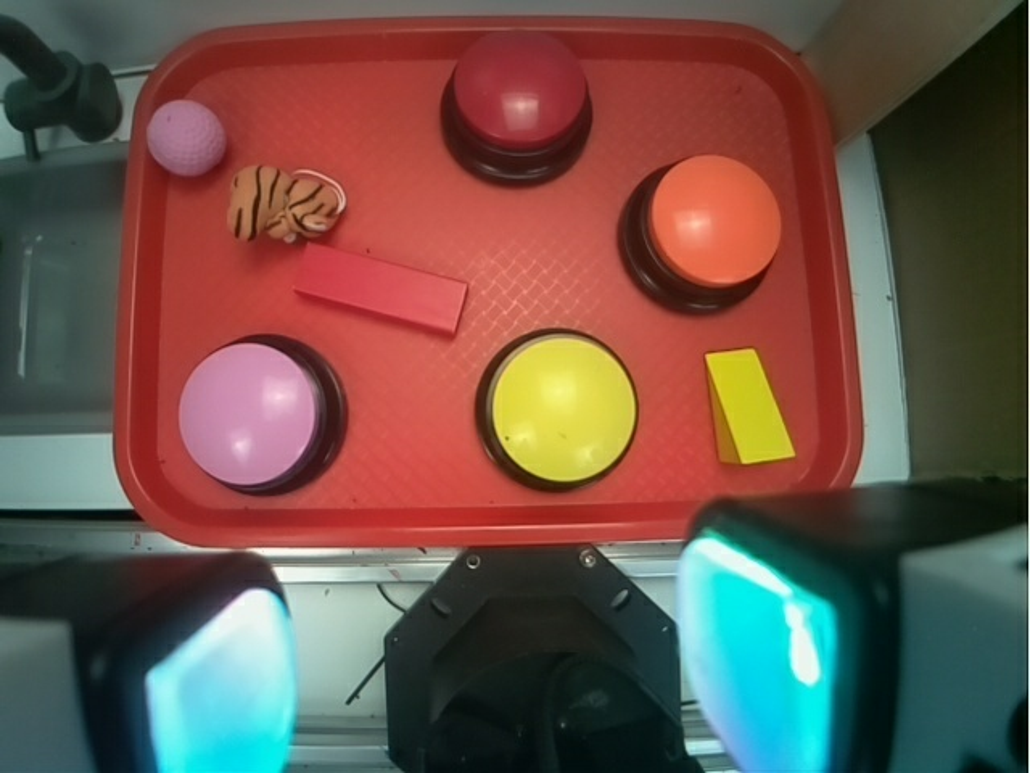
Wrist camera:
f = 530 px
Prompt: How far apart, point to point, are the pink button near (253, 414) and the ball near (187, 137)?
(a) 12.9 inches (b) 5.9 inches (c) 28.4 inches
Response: b

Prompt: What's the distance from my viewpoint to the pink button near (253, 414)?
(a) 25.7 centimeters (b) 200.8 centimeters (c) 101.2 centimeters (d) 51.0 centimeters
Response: a

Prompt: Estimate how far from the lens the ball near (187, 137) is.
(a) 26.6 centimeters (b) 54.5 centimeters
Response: a

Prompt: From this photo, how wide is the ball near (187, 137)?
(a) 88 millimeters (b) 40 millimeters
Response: b

